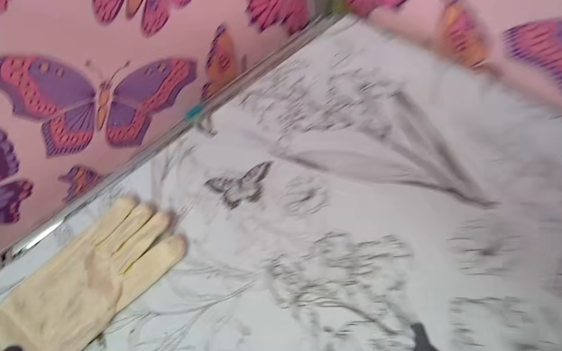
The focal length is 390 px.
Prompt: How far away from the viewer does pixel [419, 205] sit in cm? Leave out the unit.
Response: 44.6

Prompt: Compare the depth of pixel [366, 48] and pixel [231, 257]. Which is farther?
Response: pixel [366, 48]

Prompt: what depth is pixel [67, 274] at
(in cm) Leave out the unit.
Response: 46.2

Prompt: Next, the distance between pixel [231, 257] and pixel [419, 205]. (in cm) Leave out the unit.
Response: 20.9

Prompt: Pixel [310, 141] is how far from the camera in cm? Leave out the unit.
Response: 52.1

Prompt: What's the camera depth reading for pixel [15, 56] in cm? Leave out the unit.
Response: 43.7

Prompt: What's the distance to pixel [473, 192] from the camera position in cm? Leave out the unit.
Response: 44.3

